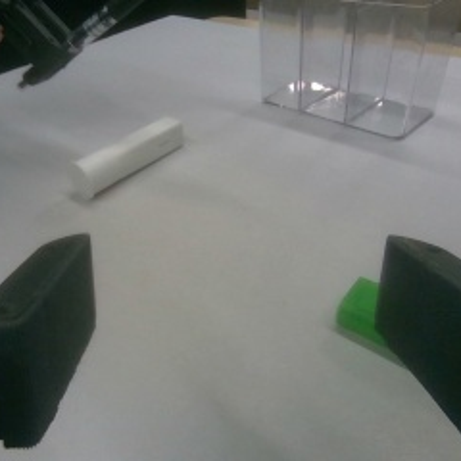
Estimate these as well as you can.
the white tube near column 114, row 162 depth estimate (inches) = 10.9
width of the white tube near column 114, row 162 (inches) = 0.9
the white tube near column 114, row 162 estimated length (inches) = 3.5
